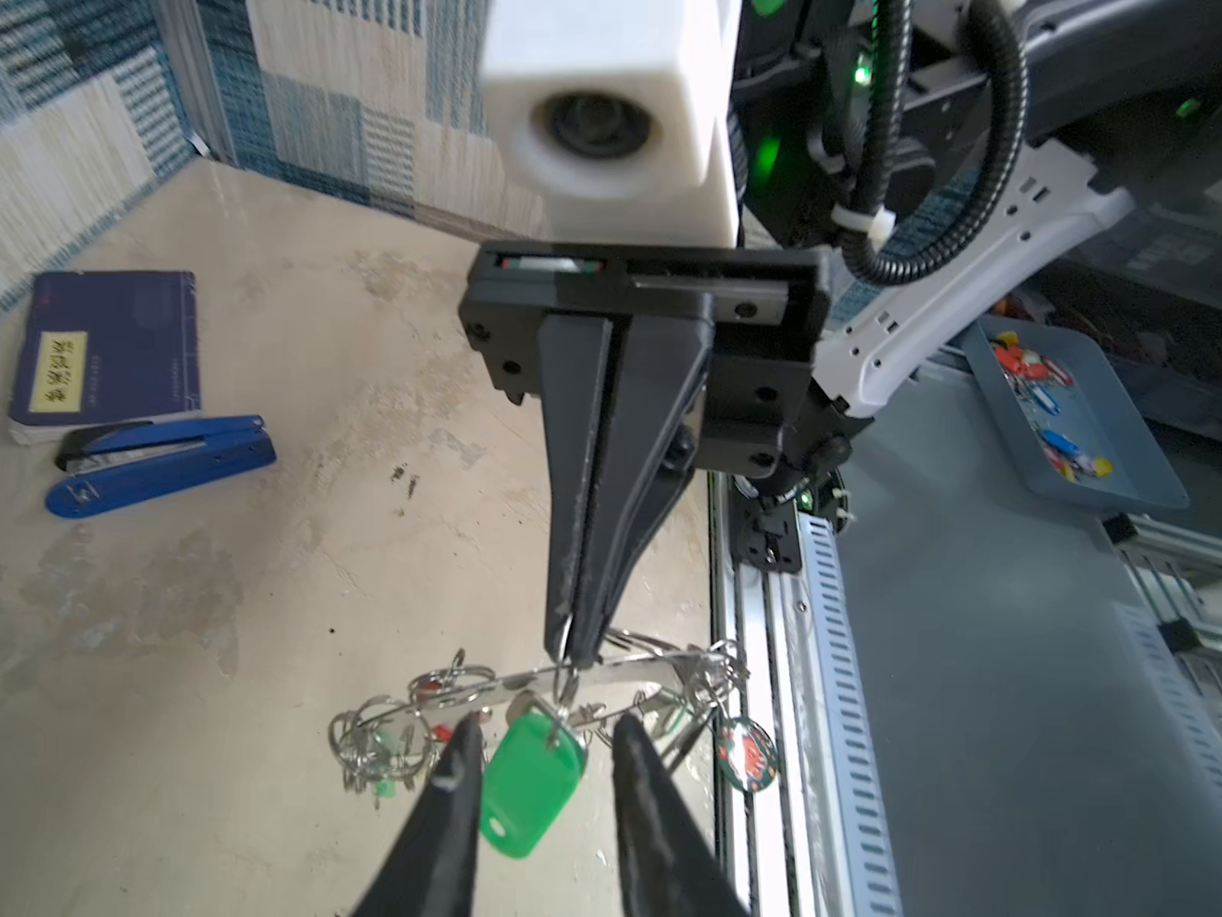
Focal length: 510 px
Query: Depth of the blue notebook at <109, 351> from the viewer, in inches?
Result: 18.8 in
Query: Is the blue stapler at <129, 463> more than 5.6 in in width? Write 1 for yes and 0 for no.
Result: 0
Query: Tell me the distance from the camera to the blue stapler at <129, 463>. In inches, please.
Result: 16.0 in
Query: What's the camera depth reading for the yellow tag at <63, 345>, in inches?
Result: 18.4 in
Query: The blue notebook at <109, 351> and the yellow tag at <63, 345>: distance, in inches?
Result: 1.4 in
